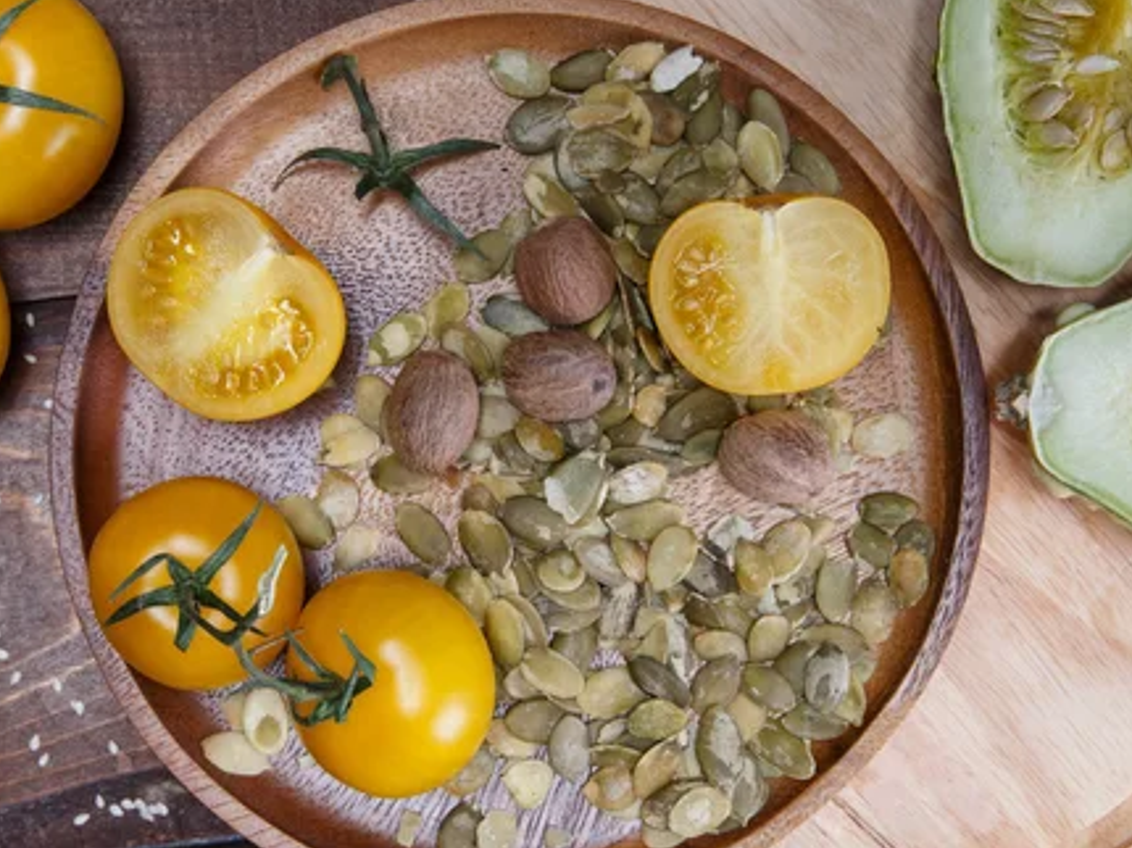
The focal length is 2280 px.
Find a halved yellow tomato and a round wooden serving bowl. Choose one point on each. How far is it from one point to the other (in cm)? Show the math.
Halved yellow tomato: pixel (770, 293), depth ≈ 45.1 cm
Round wooden serving bowl: pixel (401, 275), depth ≈ 48.7 cm
Difference in the image plane ≈ 7.4 cm
Depth difference = 48.7 - 45.1 = 3.6 cm
Total distance = √(difference in the image plane² + depth difference²) = √(7.4² + 3.6²) = 8.2 cm
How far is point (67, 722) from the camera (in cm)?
51.9
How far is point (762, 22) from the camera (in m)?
0.49
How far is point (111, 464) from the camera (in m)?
0.49
